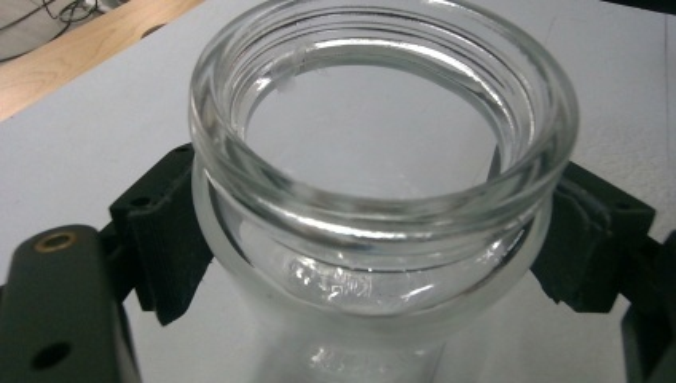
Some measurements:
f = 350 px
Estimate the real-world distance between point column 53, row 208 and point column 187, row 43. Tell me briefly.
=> The 3D distance between point column 53, row 208 and point column 187, row 43 comes to 0.173 m.
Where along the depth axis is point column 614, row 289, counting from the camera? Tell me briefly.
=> The depth of point column 614, row 289 is 0.076 m.
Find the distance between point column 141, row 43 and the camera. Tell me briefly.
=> From the lens, point column 141, row 43 is about 0.293 m away.
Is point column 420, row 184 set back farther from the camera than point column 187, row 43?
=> No
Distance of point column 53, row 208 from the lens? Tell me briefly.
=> The distance between the lens and point column 53, row 208 is 0.192 m.
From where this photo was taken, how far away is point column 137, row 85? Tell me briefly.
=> Seen from the camera, point column 137, row 85 lies at a depth of 0.259 m.
